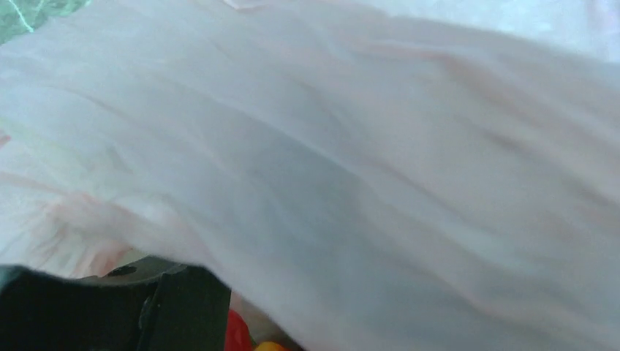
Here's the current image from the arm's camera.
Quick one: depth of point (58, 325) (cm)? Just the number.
4.3
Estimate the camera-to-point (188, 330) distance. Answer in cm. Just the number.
8.2
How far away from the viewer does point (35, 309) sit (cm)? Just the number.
3.9
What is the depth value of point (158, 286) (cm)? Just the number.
6.5
